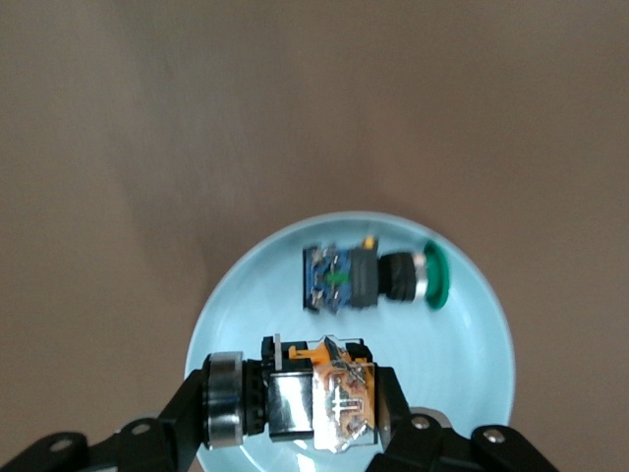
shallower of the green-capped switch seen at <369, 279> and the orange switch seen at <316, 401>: orange switch
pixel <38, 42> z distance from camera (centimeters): 21.2
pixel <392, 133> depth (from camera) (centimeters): 23.5
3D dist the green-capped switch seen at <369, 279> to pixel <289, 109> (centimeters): 11.2
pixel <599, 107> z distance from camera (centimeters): 25.2
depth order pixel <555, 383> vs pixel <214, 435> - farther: pixel <555, 383>
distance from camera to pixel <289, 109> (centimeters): 22.8
